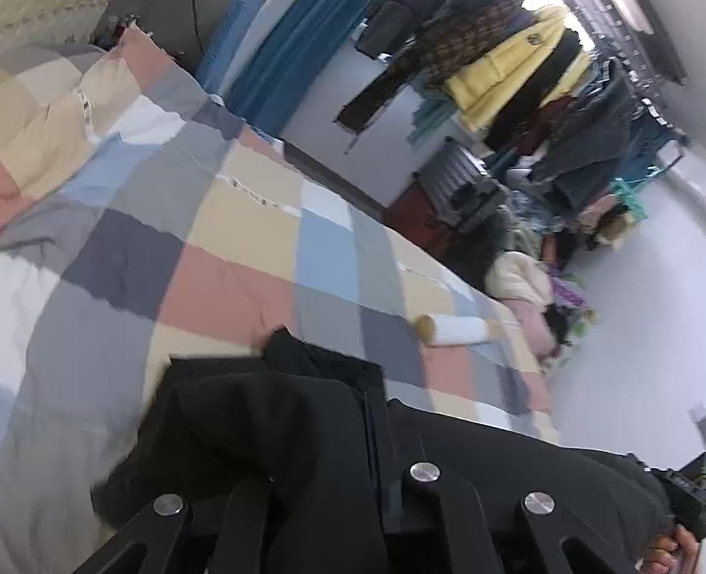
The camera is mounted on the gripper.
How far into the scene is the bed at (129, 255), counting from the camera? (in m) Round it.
Close to 0.52 meters.
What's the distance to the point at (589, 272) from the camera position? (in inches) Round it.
I'd say 85 inches.
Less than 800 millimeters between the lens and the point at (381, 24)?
no
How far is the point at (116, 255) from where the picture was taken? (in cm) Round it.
Approximately 50 centimeters.
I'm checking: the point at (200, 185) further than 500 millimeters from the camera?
yes
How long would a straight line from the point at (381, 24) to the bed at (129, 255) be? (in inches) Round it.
Roughly 64 inches in a straight line.
